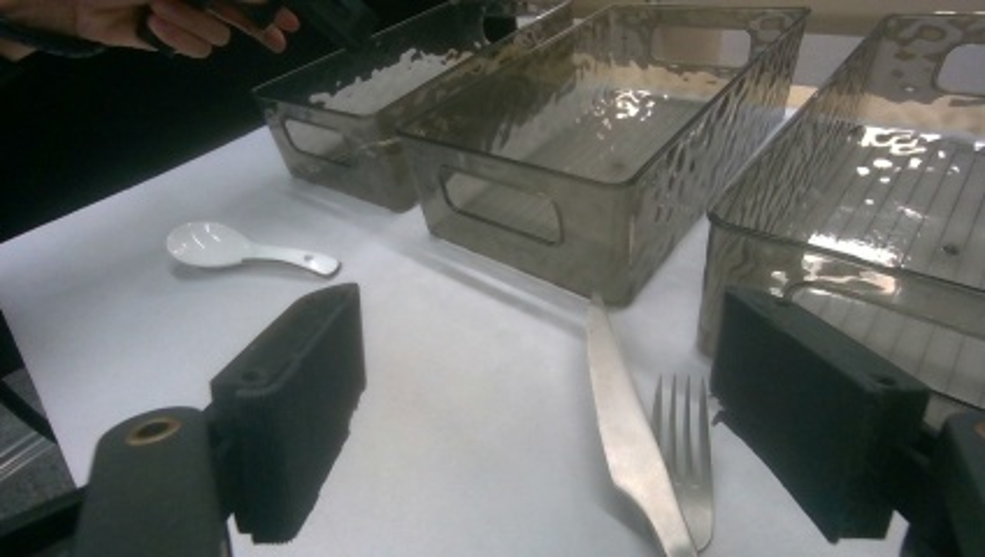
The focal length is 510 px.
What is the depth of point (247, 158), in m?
0.492
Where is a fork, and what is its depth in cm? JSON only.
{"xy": [679, 423], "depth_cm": 21.2}
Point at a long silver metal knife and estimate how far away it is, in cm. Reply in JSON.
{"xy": [637, 469], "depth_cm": 18.6}
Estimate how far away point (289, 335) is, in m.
0.075
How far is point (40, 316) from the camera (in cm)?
34.4
